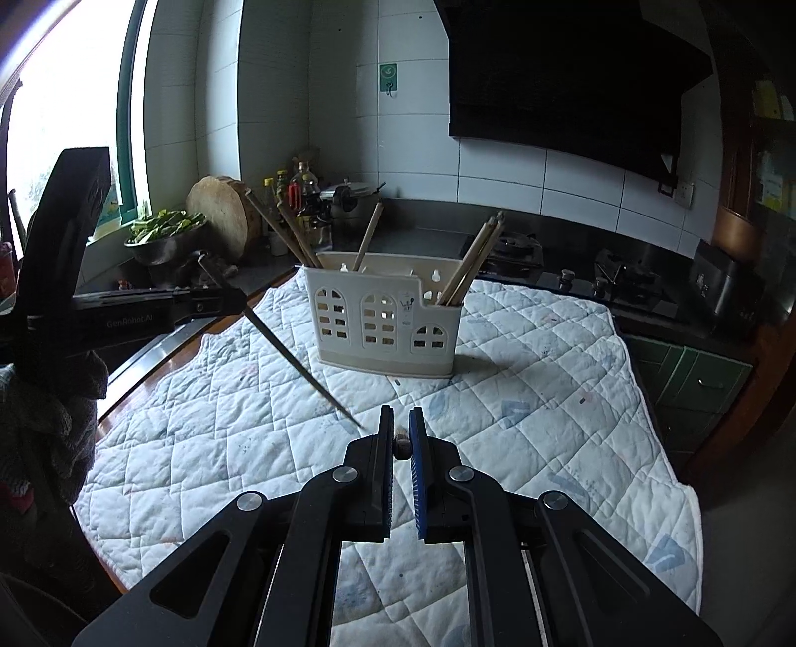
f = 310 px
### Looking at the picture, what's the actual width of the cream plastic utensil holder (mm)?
Around 186mm.

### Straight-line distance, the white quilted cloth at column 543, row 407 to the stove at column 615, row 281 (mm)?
Around 675mm.

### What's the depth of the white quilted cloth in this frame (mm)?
Around 355mm.

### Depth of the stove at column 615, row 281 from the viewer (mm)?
Around 751mm.

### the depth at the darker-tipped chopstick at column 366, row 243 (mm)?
Around 309mm.

